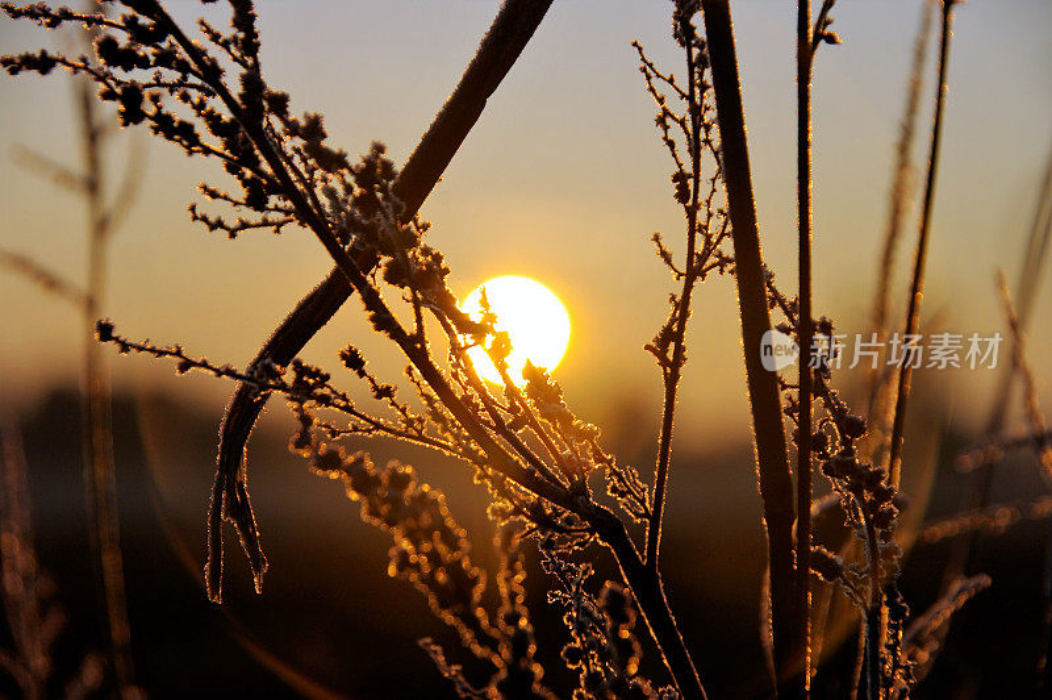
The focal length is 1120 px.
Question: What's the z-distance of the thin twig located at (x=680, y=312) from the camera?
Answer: Around 30.9 centimetres

